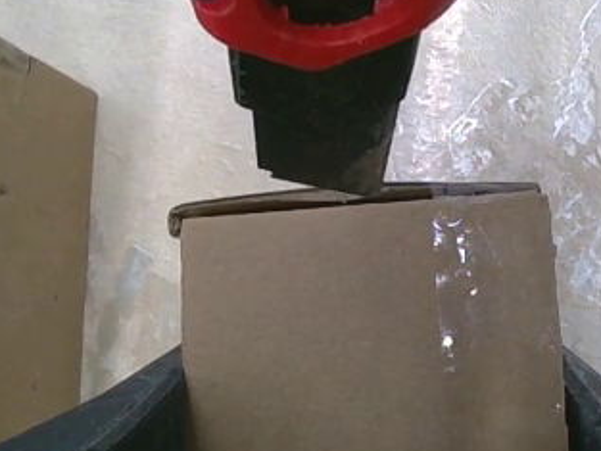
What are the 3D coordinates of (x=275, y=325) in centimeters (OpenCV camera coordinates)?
(-0.3, 1.5, 11.6)

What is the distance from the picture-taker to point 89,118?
0.808 feet

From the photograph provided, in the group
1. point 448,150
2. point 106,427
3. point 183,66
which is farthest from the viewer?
point 183,66

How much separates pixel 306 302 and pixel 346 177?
2.1 cm

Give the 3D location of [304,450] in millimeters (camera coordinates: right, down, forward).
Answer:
(1, 33, 112)

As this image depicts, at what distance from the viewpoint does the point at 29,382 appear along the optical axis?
215 mm

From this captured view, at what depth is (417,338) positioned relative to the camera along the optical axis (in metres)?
0.111

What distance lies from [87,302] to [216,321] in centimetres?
13.5

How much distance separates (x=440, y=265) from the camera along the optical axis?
0.111m

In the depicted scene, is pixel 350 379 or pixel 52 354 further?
pixel 52 354

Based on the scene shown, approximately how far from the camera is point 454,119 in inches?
8.60

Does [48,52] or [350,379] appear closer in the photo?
[350,379]

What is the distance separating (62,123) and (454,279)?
0.157 meters

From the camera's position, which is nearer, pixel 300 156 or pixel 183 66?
pixel 300 156

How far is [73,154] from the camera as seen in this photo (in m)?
0.238

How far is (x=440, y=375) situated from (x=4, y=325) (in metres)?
0.137

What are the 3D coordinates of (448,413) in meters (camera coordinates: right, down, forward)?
(0.022, 0.028, 0.108)

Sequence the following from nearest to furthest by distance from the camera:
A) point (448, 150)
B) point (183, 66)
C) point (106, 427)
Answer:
point (106, 427), point (448, 150), point (183, 66)

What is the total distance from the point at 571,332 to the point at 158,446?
13.1 centimetres

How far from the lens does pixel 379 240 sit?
114 millimetres

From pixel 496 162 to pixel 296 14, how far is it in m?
0.149

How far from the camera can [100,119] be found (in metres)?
0.250

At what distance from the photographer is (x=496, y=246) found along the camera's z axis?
0.361 feet
